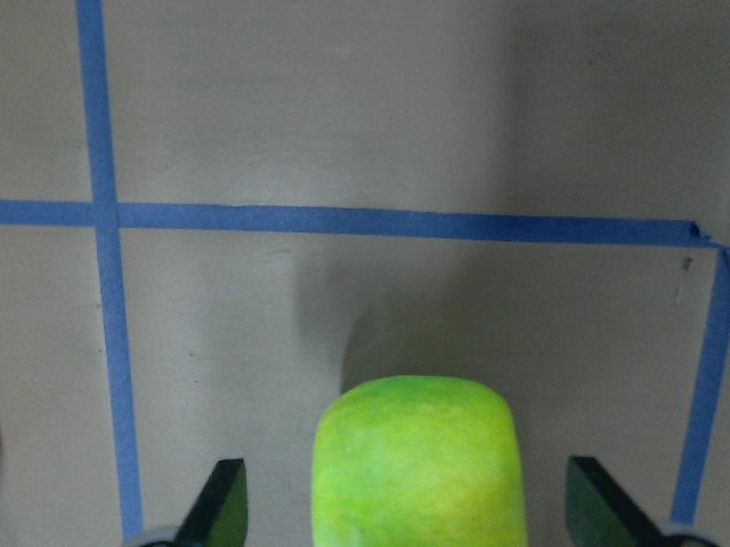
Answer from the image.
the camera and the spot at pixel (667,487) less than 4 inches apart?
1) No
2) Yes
1
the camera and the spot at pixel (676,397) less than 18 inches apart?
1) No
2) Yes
2
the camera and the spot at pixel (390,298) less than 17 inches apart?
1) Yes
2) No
1
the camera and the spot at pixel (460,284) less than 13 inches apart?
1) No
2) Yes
2
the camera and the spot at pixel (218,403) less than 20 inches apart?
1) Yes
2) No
1
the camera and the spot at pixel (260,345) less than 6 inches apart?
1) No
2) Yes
1
